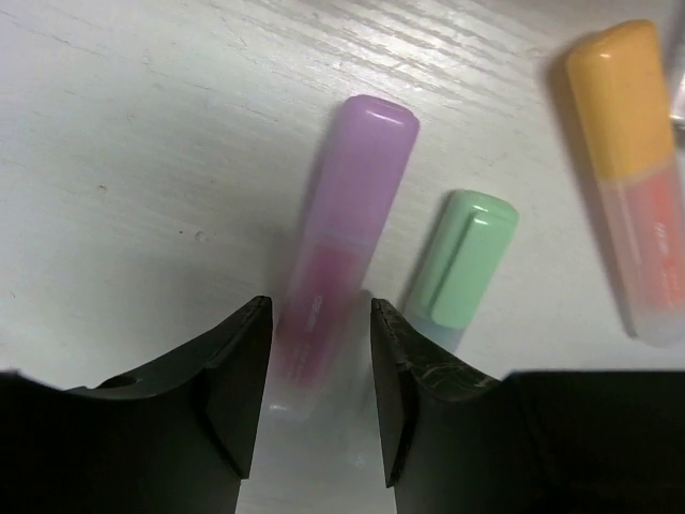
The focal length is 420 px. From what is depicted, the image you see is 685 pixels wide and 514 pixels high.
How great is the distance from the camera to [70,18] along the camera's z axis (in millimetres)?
118

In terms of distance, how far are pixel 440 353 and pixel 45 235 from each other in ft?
0.433

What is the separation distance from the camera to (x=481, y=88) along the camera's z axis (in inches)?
5.20

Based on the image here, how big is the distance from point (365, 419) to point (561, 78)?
0.143 meters

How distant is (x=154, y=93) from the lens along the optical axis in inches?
4.97

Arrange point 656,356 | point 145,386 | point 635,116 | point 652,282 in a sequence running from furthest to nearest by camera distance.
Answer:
point 656,356 → point 652,282 → point 635,116 → point 145,386

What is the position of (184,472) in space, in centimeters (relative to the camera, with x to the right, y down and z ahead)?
(-2.5, 3.6, 7.1)

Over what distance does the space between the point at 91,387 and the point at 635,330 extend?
0.217m

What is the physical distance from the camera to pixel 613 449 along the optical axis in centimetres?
3.0

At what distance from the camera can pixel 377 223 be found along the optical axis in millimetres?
131

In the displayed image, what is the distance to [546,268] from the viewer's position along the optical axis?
15.6 centimetres

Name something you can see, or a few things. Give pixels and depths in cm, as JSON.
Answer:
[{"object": "orange highlighter", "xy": [632, 161], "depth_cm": 12.9}, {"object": "white worktop", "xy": [128, 129], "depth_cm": 12.9}, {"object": "green highlighter", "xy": [466, 257], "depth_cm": 13.7}]

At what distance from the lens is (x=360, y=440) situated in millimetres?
178

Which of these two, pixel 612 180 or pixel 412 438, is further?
pixel 612 180

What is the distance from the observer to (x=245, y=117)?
130 mm

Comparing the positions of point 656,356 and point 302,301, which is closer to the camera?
point 302,301

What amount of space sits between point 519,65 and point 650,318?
10.6 centimetres

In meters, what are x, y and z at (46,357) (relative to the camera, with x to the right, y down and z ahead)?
(-0.107, 0.036, 0.155)
